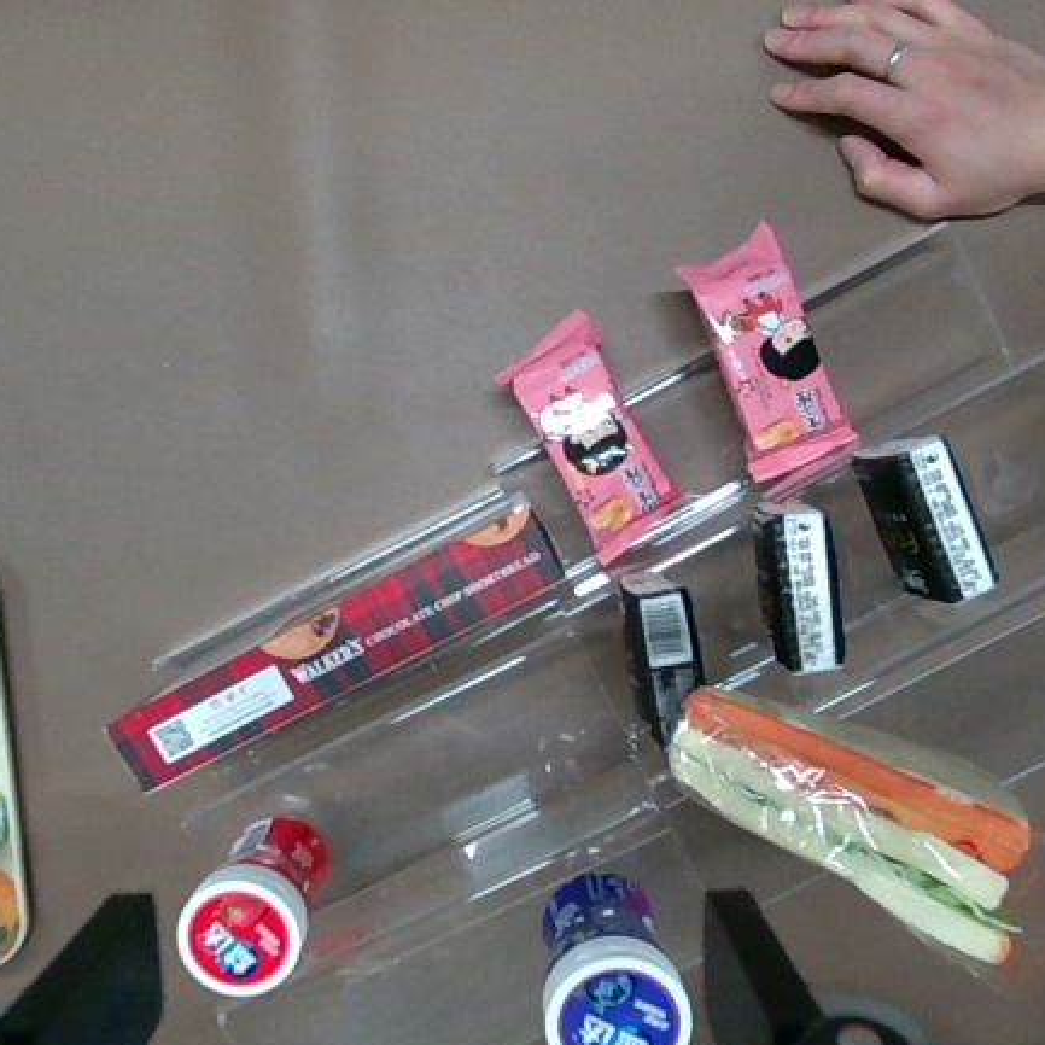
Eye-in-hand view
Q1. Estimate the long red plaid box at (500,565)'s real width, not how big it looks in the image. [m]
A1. 0.041 meters

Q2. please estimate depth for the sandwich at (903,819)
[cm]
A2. 34.2 centimeters

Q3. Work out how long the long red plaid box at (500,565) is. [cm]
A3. 23.6 centimeters

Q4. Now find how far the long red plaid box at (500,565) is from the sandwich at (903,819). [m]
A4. 0.207 meters

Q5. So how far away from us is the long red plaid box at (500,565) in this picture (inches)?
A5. 17.7 inches

